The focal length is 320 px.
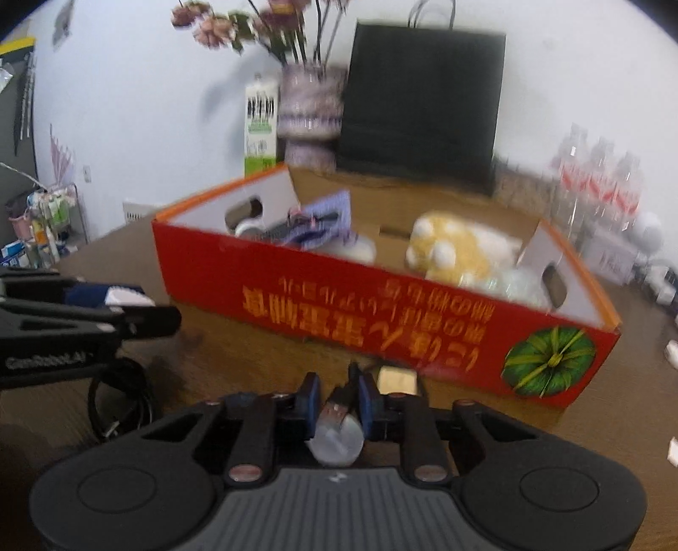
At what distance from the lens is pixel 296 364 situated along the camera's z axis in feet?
0.649

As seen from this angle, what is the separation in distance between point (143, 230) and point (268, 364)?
0.328 metres

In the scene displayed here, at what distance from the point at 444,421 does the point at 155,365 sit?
0.597ft

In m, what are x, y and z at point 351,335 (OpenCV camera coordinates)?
(0.007, 0.018, 0.195)

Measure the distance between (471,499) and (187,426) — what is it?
0.238ft

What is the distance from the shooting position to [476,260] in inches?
9.30

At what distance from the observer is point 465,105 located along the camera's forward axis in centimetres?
38.0

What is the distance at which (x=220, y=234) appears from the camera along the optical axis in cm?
18.3

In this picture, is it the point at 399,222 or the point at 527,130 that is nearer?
the point at 399,222

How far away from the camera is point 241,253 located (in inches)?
7.31

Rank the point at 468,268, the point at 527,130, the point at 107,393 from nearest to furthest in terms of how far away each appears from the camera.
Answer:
the point at 107,393 < the point at 468,268 < the point at 527,130

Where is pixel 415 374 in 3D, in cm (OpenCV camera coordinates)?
(4.6, 4.1, 18.4)

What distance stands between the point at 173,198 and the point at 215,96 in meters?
0.386

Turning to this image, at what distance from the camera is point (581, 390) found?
0.518 feet

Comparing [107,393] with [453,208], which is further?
[453,208]

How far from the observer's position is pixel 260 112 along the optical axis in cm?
53.5

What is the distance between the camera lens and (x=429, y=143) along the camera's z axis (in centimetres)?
43.9

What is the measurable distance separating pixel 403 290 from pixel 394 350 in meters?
0.044

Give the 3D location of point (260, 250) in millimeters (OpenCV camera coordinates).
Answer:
(-46, -33, 180)

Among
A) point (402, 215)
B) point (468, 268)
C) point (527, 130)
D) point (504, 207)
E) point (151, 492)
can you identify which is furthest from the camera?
point (527, 130)

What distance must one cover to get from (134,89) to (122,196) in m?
0.458

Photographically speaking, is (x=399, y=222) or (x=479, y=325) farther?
(x=399, y=222)

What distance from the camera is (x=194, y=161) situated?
78.7cm
